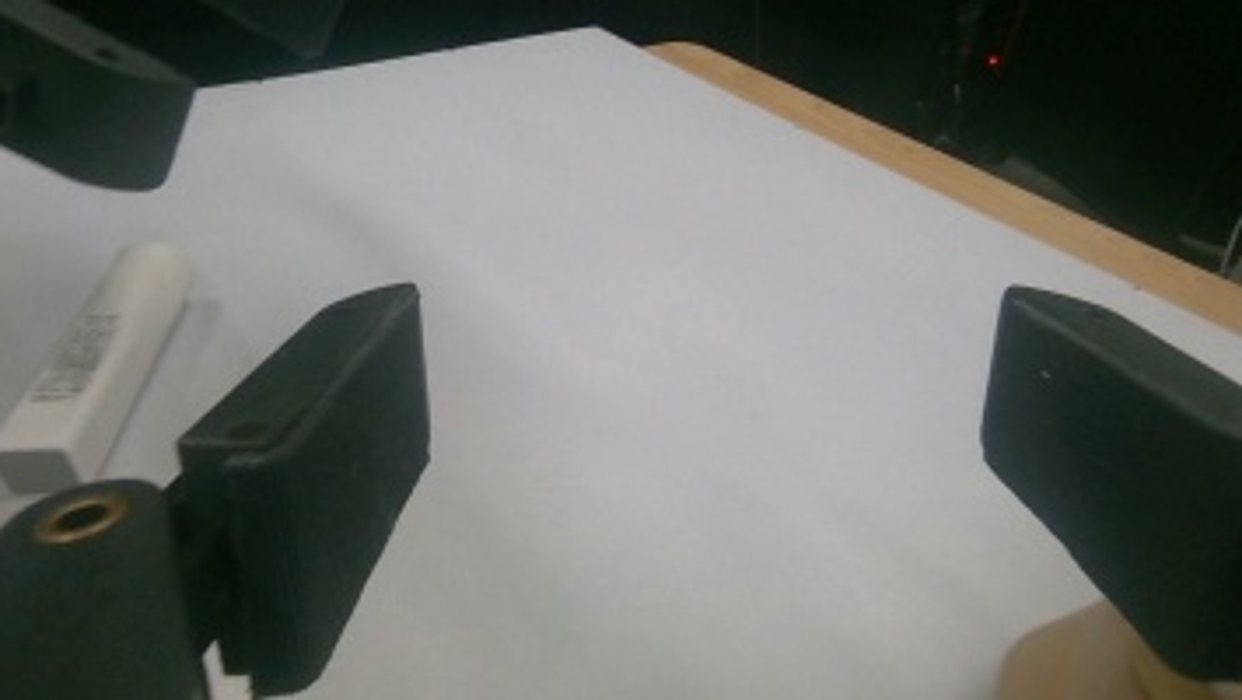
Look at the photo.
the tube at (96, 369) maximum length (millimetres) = 88
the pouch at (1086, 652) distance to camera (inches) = 6
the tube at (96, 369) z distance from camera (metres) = 0.21
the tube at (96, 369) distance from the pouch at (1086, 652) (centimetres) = 25
